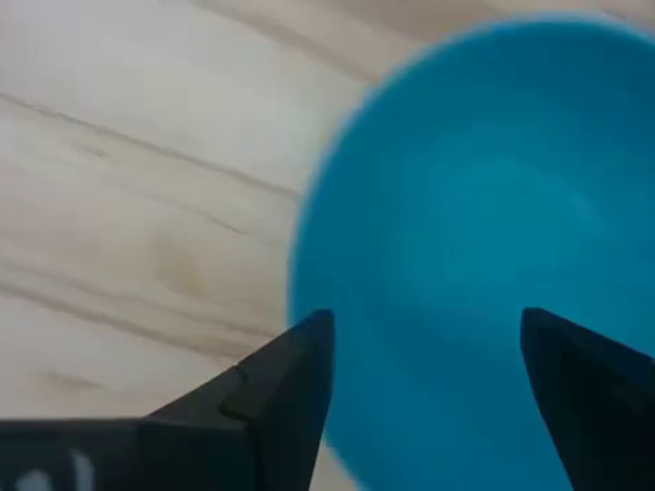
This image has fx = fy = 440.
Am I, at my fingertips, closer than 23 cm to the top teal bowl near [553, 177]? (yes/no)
Yes
